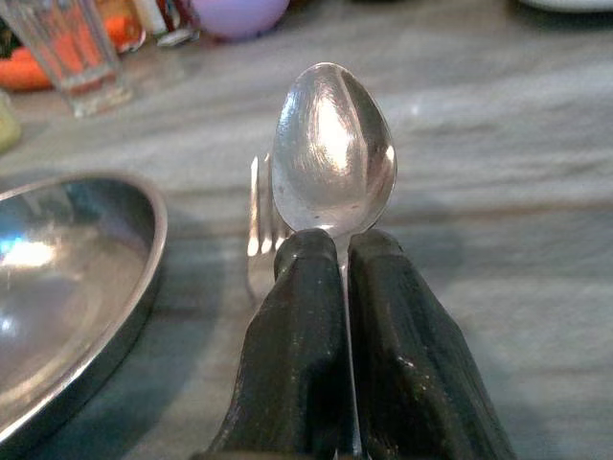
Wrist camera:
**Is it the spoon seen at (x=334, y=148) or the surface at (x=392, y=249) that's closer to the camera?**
surface at (x=392, y=249)

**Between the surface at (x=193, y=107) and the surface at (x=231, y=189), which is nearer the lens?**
surface at (x=231, y=189)

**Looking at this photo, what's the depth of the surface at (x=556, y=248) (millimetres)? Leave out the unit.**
125

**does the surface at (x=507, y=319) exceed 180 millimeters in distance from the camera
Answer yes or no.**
No

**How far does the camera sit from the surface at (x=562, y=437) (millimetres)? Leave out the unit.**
87

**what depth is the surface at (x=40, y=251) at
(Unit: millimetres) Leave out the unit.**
172

